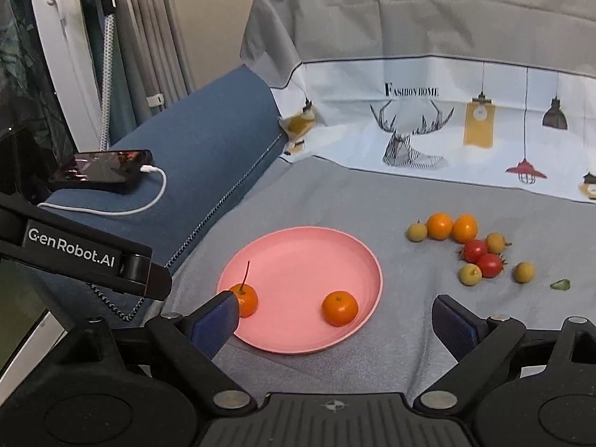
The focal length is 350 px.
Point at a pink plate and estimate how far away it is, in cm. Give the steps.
Pixel: (298, 266)
Opposite edges: (257, 308), (375, 257)
Apparent size = √((375 - 257)² + (308 - 257)²) = 129 px
True size ≈ 15.6 cm
Depth = focal length · true size / apparent size = 350 · 15.6 / 129 = 42.3 cm
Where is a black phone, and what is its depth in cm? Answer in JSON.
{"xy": [103, 170], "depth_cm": 38.3}
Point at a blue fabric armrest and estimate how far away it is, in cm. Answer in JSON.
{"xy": [220, 137], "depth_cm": 54.4}
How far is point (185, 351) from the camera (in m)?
0.073
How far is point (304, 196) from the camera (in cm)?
58.1
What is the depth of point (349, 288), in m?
0.417
